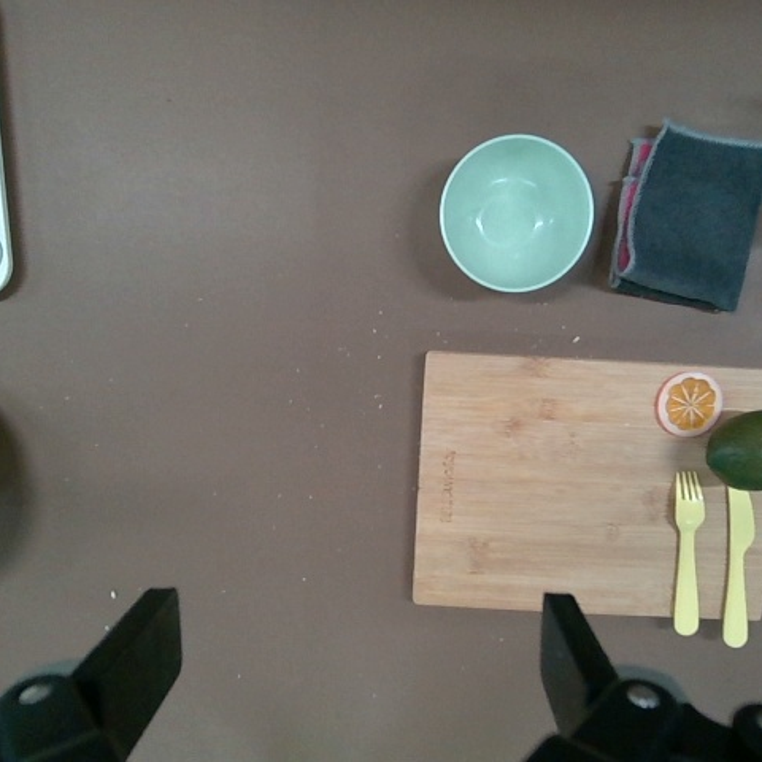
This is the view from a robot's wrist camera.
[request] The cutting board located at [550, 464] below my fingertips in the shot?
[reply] no
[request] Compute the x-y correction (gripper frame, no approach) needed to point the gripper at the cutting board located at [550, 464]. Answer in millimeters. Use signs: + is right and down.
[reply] (142, 57)
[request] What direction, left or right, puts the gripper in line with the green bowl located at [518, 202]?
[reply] right
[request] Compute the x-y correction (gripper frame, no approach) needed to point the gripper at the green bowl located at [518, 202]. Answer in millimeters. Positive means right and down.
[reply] (106, -169)
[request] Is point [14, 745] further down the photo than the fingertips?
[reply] yes
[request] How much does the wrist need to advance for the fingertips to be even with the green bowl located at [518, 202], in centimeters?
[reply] 36.5
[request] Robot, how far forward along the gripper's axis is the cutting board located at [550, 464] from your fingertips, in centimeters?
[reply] 38.0
